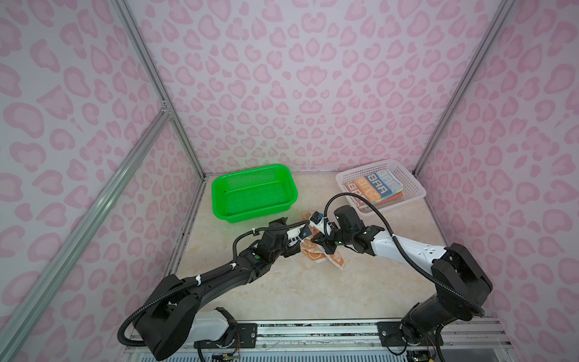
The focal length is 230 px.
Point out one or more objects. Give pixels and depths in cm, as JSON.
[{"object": "green plastic basket", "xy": [237, 196], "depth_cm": 113.6}, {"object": "aluminium diagonal frame bar", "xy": [166, 117], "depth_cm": 89.6}]
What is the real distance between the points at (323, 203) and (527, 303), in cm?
76.2
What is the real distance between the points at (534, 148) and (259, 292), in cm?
99.6
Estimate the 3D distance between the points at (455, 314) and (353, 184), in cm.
70.0
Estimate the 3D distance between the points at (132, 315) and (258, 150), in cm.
87.9
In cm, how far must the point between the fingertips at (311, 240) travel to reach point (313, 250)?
8.9
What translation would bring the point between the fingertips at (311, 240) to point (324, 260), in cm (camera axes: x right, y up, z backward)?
5.5, -8.8, -3.7
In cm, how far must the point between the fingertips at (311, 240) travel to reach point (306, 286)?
17.7
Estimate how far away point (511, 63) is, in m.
0.717
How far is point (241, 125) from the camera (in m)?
1.047
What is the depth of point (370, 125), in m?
1.050
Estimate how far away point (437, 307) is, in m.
0.524
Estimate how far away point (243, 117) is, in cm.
101.5
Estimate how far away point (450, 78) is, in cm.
88.5
